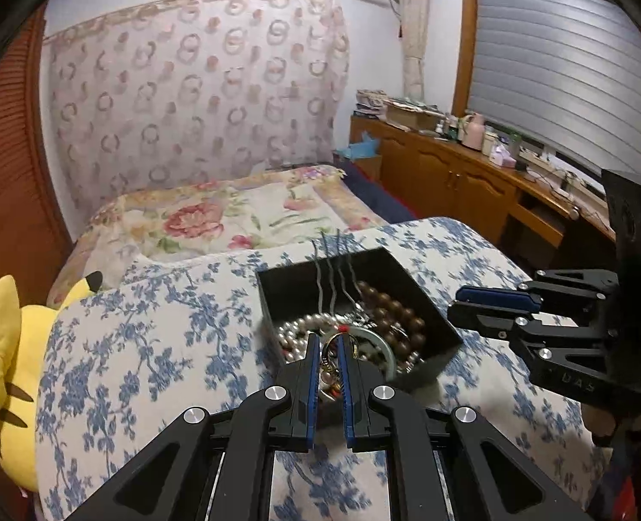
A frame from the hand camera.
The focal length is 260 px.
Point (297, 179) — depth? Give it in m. About 1.287 metres
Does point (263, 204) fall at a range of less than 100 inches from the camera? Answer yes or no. Yes
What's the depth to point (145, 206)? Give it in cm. About 101.6 centimetres
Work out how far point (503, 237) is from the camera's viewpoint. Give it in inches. About 46.1 inches
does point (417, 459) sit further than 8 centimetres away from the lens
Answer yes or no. No
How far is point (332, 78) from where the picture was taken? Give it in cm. About 174.1 centimetres
